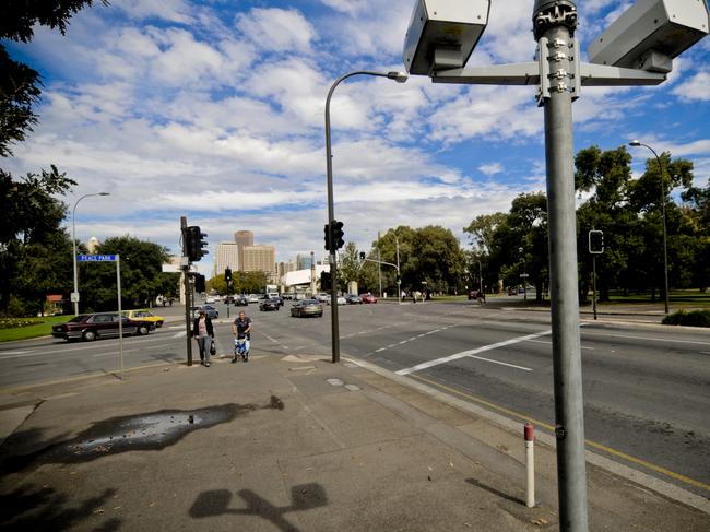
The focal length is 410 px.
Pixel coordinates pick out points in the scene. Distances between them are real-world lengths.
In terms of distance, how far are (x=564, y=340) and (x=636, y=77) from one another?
170 centimetres

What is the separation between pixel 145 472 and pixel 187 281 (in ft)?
27.2

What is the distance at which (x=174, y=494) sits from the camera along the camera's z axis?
4699 mm

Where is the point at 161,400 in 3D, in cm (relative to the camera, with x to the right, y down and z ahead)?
(-415, 287, 886)

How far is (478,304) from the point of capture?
146 feet

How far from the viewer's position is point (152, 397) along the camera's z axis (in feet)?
30.2

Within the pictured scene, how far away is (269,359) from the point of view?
13.5 m

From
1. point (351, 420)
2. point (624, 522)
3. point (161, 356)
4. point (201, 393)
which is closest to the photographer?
point (624, 522)

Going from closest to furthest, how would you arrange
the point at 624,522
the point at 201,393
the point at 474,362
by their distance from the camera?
the point at 624,522
the point at 201,393
the point at 474,362

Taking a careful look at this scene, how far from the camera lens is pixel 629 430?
6309mm

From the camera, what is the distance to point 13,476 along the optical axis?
17.5ft

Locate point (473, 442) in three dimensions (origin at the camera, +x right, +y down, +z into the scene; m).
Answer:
(1.67, 2.50, 5.85)

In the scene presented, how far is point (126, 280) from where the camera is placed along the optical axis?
56.3 meters

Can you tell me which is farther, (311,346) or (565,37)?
(311,346)

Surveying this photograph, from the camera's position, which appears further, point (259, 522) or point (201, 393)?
point (201, 393)

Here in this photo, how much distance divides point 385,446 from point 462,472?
1206 mm

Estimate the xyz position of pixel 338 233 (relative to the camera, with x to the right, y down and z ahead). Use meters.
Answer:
(-0.53, -1.02, 12.86)

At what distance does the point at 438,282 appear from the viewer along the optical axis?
228ft

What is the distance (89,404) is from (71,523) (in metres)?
5.51

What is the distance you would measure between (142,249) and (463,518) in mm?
66352

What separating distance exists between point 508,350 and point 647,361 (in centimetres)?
380

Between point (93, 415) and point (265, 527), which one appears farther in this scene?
point (93, 415)

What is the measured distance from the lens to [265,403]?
8.15 metres
